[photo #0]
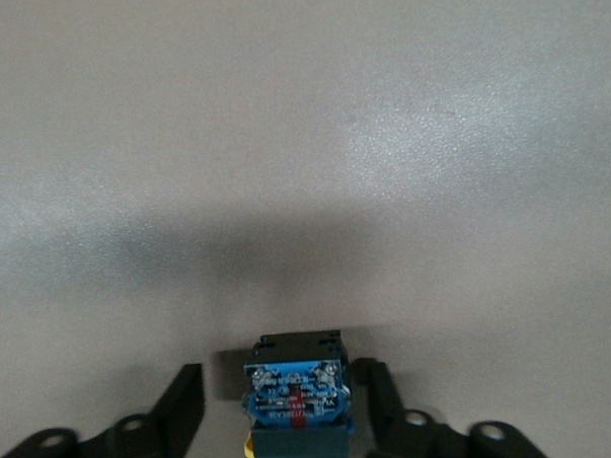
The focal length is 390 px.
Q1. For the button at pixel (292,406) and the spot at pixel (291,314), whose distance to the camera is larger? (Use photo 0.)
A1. the spot at pixel (291,314)

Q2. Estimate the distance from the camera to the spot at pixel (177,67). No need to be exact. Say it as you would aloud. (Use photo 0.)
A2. one hundred fifty millimetres

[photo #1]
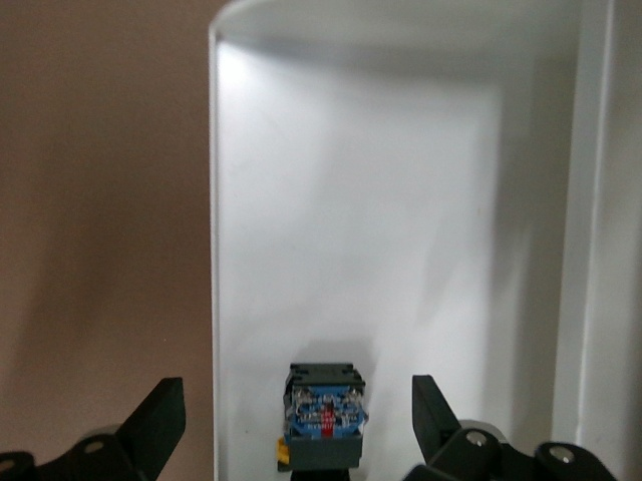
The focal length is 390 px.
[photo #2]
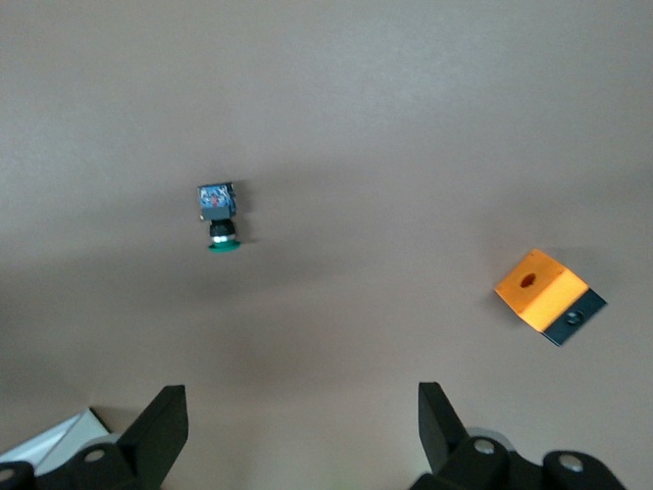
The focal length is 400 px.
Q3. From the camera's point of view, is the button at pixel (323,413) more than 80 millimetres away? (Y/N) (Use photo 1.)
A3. Y

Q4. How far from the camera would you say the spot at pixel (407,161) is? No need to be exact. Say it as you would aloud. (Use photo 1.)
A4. two hundred millimetres

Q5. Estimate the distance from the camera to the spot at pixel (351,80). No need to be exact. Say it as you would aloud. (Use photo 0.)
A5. one hundred forty-six millimetres

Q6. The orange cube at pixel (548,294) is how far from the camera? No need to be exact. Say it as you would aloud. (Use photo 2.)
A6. four hundred twenty-two millimetres

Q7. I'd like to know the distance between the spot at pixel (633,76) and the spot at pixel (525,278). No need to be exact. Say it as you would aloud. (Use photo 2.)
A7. two hundred forty-four millimetres

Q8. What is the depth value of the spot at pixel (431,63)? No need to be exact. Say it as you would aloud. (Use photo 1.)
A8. one hundred ninety-eight millimetres

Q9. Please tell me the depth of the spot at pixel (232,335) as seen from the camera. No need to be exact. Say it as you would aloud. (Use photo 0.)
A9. one hundred fifty-eight millimetres

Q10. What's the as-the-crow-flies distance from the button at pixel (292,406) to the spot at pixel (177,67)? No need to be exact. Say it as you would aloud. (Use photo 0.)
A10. one hundred thirty-one millimetres

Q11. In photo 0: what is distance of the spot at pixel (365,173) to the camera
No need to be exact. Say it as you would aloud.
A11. one hundred forty-nine millimetres

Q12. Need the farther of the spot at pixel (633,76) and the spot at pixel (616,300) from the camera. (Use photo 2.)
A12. the spot at pixel (616,300)

